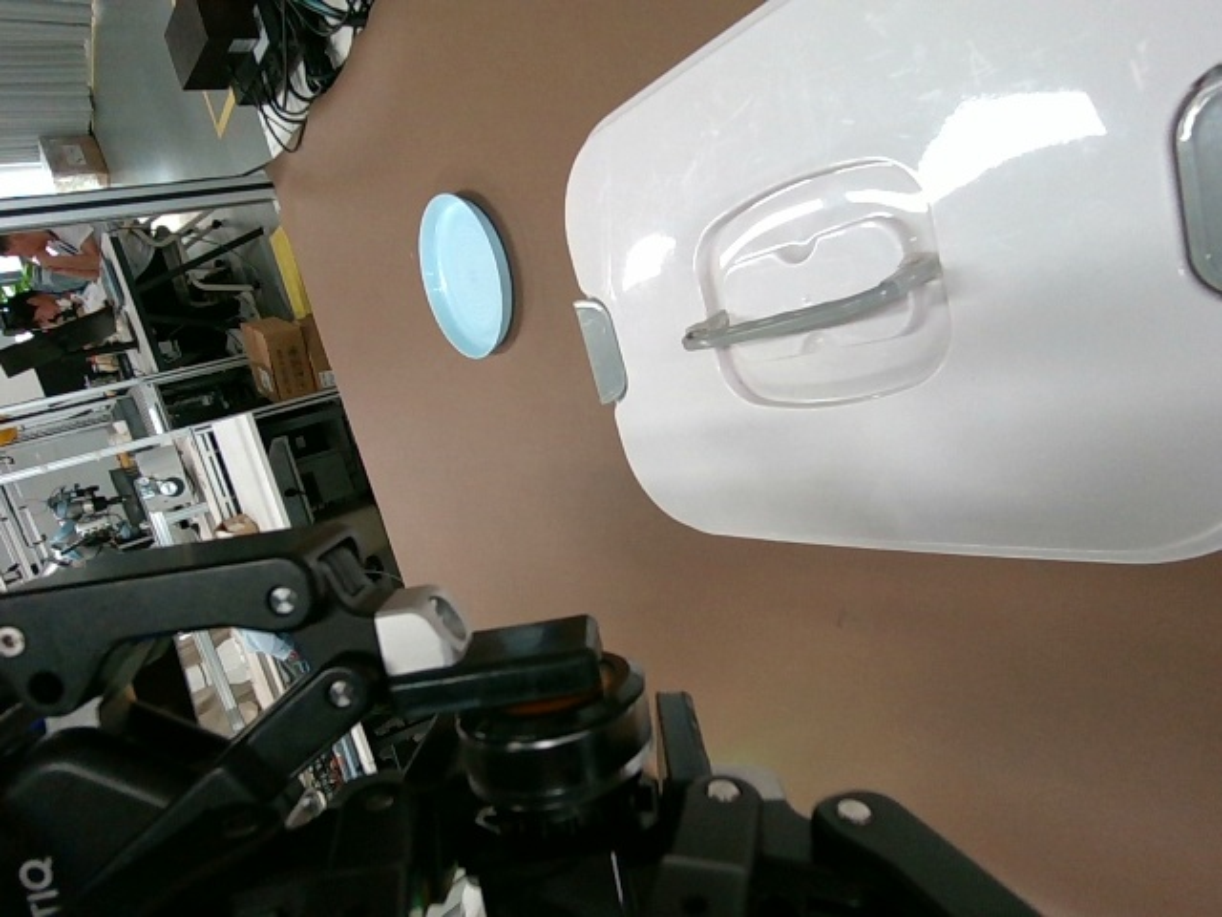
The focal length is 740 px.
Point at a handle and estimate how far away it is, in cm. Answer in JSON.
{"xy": [715, 333], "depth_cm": 33.8}
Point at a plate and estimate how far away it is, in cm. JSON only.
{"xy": [464, 266], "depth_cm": 83.7}
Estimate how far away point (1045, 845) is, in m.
0.50
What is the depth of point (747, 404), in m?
0.38
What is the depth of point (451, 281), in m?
0.88
